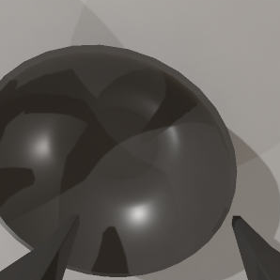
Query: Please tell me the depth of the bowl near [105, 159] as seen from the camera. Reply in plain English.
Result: That's 193 mm.
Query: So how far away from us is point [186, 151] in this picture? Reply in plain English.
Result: 177 mm, roughly.
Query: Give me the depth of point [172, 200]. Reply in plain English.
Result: The camera is 187 mm from point [172, 200].
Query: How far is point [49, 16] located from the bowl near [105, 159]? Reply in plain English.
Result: ~94 mm
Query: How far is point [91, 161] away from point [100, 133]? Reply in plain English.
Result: The distance is about 22 mm.
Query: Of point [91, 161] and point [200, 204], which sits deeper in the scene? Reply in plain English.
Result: I think point [91, 161].
